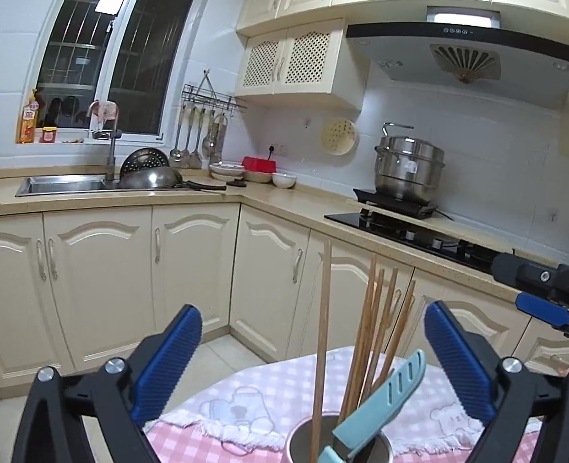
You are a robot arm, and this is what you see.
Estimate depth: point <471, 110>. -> 1037 millimetres
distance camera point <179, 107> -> 1446 millimetres
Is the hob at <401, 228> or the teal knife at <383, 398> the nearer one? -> The teal knife
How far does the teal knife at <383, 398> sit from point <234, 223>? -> 1179 millimetres
